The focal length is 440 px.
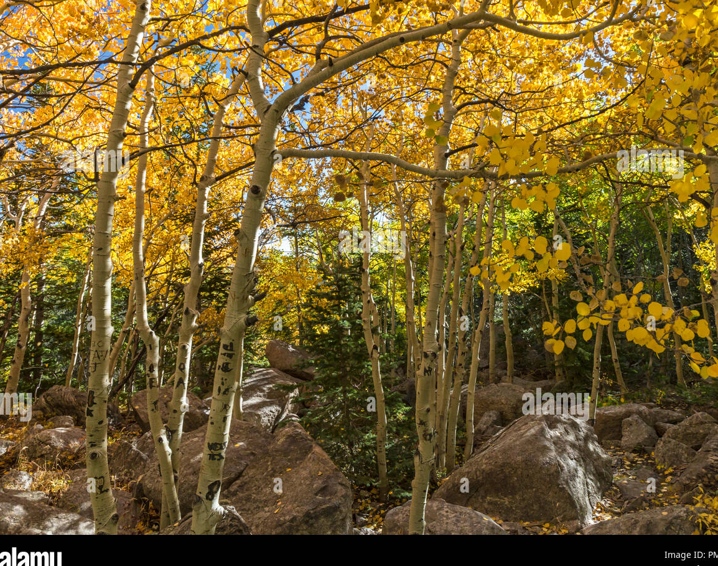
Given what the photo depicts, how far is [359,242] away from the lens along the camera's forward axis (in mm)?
8104

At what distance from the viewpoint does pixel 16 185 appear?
8.65 m

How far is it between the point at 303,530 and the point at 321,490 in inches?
19.5

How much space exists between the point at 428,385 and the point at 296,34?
2.98 m

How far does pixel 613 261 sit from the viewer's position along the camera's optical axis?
25.6 ft

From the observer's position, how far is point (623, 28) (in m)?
4.51

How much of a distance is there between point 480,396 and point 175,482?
8.46 m

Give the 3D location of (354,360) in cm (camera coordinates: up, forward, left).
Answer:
(-141, 806, 7)

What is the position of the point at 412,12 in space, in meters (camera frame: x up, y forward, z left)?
(2.93, 4.67, -0.59)

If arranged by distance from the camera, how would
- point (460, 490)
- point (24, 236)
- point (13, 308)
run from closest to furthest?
point (460, 490)
point (24, 236)
point (13, 308)

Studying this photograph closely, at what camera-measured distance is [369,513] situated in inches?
270

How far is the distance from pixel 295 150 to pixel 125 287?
47.5 ft

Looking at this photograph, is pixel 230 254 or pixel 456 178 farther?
pixel 230 254

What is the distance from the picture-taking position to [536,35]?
2.00 metres

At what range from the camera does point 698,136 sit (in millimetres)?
1745

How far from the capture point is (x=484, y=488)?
6077 millimetres

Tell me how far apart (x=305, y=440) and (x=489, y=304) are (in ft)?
14.5

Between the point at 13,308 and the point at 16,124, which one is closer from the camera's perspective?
the point at 16,124

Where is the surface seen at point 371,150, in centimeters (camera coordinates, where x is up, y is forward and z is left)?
(252, 828, -25)

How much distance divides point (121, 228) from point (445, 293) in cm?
825

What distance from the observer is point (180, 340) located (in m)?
5.06

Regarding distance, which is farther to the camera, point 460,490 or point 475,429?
point 475,429

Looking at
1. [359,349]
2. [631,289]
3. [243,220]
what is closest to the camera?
[631,289]
